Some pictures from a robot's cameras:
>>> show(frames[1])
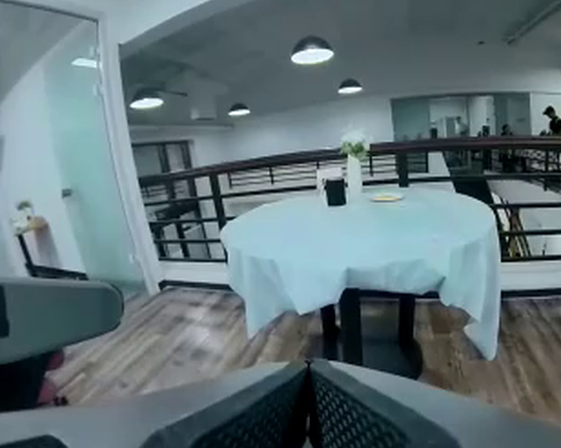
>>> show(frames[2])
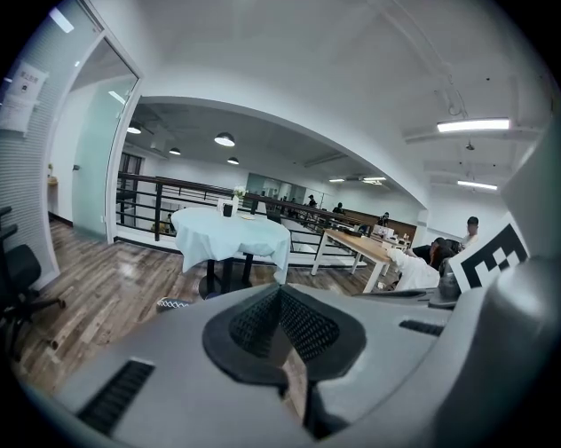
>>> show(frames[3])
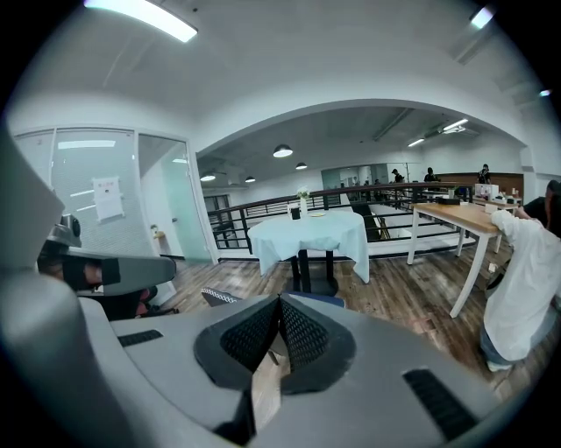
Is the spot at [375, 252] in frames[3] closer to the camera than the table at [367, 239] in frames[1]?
Nope

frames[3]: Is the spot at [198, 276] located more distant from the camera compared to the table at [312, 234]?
Yep

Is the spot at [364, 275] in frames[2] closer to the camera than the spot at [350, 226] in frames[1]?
Nope

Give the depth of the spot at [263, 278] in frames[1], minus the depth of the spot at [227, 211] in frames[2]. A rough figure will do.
-45 cm

